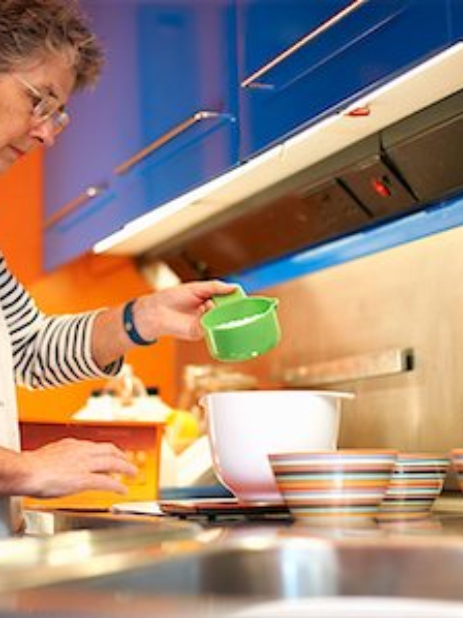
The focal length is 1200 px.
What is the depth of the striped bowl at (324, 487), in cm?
115.7
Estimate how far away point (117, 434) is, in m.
1.87
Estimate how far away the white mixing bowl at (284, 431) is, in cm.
143.1
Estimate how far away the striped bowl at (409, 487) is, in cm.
129.8
